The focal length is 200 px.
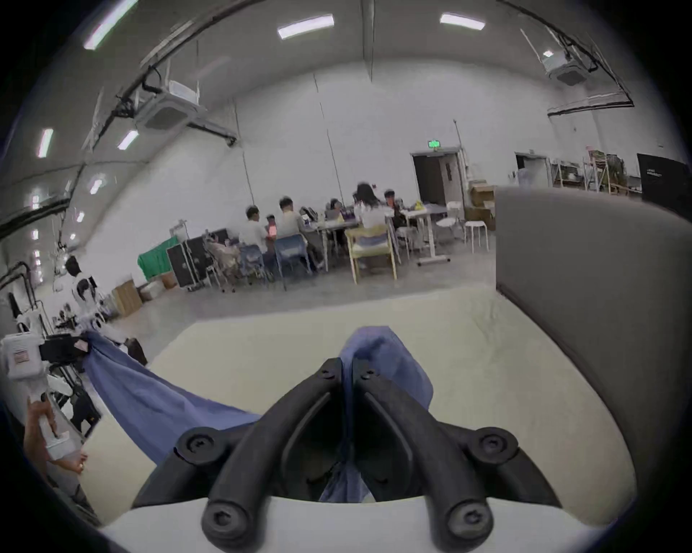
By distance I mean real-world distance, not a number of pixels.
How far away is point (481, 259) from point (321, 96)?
224.92 inches

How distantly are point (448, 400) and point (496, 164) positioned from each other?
7009 mm

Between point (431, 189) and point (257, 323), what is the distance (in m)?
6.30

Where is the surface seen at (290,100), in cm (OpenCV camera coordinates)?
(-159.0, -503.4, 431.3)

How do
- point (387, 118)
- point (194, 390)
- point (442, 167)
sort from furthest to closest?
point (442, 167) → point (387, 118) → point (194, 390)

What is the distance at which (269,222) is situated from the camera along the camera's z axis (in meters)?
4.45

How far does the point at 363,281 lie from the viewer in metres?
2.74

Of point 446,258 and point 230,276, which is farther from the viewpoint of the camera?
point 230,276

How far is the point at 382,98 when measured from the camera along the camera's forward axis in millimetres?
4187

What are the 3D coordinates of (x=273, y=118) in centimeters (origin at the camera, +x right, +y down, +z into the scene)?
(-207.6, -454.6, 453.1)

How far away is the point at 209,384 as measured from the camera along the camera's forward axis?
647 mm

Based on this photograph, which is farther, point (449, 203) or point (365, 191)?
point (449, 203)

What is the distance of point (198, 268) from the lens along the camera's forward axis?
433.1cm

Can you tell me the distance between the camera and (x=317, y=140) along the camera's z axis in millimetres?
4758

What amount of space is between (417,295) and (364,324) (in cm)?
34.2

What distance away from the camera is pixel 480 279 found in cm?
201.2

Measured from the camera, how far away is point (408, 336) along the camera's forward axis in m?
0.74

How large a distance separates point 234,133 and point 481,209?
704.8cm

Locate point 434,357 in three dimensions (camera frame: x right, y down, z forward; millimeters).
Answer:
(294, 267, 606)

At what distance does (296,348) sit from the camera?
0.82 meters

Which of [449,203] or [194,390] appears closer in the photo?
[194,390]

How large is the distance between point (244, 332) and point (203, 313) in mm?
2514

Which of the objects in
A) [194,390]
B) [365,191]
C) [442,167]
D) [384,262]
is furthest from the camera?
[442,167]
